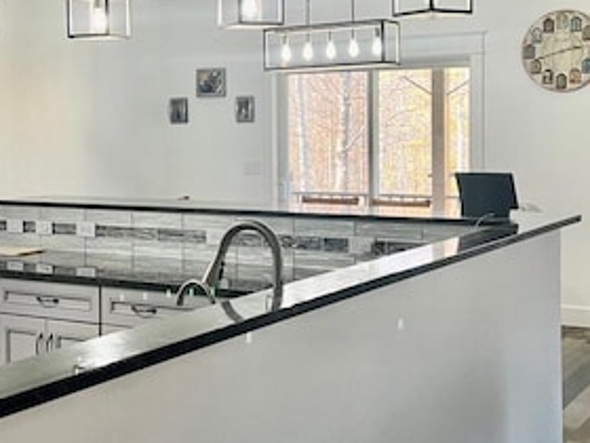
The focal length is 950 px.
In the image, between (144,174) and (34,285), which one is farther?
(144,174)

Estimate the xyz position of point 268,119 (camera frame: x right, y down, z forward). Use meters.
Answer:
(-0.23, -0.88, 8.15)

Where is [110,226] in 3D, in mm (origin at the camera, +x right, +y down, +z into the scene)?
(-898, 24, 4622)

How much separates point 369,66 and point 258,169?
3.04 metres

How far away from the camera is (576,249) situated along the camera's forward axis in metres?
7.00

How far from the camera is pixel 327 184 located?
7.94 meters

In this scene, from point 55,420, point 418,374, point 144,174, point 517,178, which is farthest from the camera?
point 144,174

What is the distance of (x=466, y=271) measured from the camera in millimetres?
2975

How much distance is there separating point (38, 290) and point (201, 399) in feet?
7.89

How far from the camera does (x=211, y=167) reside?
845 cm

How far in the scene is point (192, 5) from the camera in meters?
8.38

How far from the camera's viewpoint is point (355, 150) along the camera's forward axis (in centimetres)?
779

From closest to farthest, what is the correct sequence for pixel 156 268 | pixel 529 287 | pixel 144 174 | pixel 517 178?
pixel 529 287 < pixel 156 268 < pixel 517 178 < pixel 144 174

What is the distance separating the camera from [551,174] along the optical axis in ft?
23.0

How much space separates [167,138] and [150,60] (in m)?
0.72

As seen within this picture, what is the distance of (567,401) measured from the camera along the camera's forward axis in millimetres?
5202

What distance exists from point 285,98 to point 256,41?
22.7 inches

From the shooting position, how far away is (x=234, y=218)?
14.1 ft

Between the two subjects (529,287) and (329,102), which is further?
(329,102)

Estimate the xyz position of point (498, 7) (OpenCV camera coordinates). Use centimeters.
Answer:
(151, -159, 705)

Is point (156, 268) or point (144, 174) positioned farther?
point (144, 174)

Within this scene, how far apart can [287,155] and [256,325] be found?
6170mm

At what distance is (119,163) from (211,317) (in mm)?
6473
